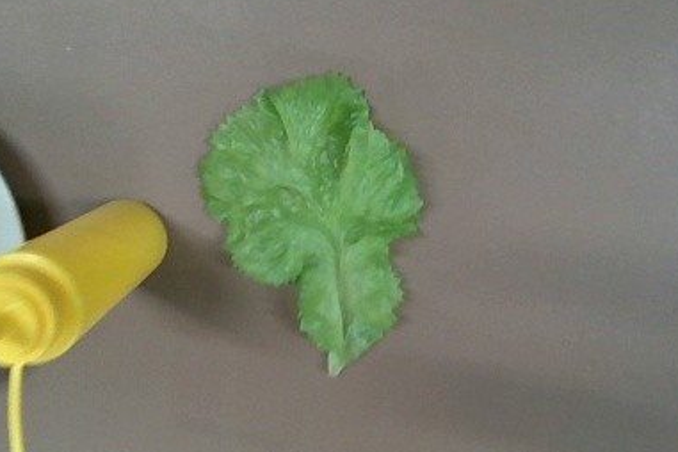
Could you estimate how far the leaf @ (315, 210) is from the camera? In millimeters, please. 380
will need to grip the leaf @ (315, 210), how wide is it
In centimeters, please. 11.0
